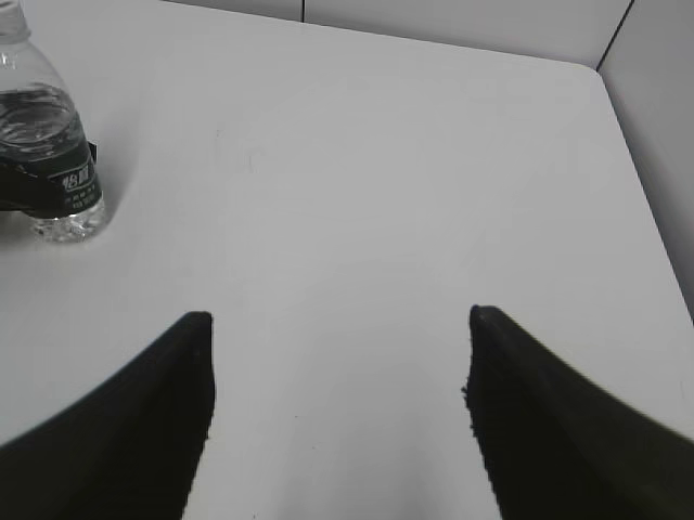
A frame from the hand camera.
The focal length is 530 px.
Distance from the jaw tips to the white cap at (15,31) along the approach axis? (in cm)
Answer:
28.9 cm.
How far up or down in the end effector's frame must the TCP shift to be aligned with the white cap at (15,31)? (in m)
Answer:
Up 0.052 m.
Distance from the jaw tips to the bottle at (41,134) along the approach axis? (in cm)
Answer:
26.0 cm.
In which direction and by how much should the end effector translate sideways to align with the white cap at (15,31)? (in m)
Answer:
Left 0.214 m.
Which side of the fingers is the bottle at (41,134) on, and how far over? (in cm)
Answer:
Left 19.7 cm.
